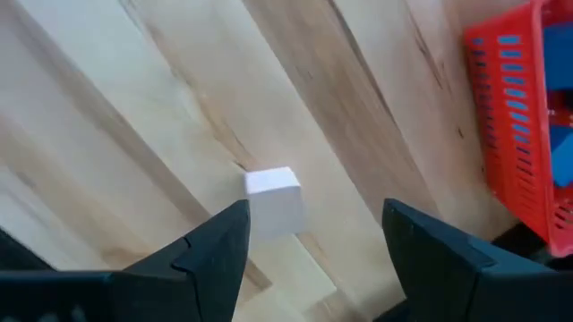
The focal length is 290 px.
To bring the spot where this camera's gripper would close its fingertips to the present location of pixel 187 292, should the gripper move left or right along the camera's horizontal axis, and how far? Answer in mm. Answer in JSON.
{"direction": "left", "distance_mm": 31}

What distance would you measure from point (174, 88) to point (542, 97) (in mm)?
186

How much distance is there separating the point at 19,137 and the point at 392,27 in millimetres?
216

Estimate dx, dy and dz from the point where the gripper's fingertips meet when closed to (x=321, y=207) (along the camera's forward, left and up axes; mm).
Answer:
(92, -10, -13)

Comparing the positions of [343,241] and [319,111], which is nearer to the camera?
[319,111]

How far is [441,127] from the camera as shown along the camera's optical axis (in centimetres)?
19.8

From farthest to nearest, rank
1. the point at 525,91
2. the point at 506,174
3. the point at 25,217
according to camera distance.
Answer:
the point at 506,174
the point at 25,217
the point at 525,91

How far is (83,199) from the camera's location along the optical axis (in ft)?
0.556

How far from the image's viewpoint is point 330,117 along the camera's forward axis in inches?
7.15

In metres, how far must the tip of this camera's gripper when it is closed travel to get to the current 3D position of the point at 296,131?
0.081

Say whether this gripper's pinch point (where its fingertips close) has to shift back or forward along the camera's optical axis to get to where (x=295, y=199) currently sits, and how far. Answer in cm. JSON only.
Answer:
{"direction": "forward", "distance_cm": 5.1}

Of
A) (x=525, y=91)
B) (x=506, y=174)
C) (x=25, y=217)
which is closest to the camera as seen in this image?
(x=525, y=91)

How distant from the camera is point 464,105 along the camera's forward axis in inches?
7.72

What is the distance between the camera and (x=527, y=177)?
0.557 feet

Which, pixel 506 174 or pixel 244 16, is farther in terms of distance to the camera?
pixel 506 174

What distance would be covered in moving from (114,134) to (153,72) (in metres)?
0.042

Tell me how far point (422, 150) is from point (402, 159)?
0.051ft

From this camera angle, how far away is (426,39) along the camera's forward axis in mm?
177

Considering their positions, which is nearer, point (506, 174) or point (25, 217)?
point (25, 217)

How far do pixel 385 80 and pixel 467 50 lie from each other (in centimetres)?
5.6

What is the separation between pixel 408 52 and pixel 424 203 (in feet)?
0.359

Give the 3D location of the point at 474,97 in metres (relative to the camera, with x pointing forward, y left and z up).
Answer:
(0.193, -0.122, 0.043)

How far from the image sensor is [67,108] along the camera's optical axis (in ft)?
0.502

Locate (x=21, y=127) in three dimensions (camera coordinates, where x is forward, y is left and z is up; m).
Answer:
(0.152, 0.143, 0.018)

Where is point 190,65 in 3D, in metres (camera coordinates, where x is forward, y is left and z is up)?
(0.157, 0.056, 0.052)

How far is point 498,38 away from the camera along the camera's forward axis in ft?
0.495

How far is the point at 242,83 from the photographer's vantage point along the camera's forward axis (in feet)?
0.543
